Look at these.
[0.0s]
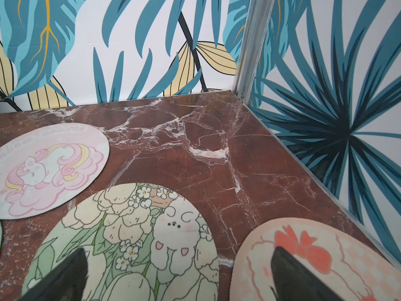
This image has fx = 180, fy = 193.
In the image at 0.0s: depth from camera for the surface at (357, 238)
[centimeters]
Approximately 22.9 cm.

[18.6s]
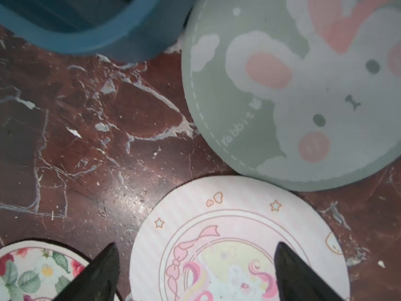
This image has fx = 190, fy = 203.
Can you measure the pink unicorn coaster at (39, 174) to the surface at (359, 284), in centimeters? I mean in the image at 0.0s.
Approximately 38.7 cm.

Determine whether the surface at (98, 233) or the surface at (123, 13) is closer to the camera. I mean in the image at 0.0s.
The surface at (98, 233).

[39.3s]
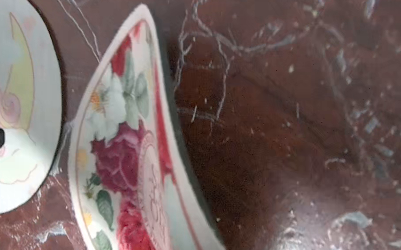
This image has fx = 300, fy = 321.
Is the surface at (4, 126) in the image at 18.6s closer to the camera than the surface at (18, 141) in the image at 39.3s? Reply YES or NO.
YES.

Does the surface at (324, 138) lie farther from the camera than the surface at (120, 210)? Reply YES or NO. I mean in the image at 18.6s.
NO.

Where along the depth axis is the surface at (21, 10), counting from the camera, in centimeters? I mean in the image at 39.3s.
Approximately 21.3 cm.

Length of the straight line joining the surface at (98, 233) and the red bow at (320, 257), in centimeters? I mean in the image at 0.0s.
Approximately 23.5 cm.

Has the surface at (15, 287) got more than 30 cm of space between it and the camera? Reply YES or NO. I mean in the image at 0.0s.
NO.

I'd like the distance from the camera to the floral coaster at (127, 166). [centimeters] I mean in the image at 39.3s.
Approximately 18.2 cm.

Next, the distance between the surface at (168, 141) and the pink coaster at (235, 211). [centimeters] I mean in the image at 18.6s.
Approximately 7.7 cm.

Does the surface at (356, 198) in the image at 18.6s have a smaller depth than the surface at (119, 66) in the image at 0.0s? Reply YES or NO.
YES.

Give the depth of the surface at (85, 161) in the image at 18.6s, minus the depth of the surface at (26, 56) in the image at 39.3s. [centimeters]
-5.0 cm.

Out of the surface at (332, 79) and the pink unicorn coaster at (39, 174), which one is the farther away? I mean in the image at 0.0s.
The surface at (332, 79).

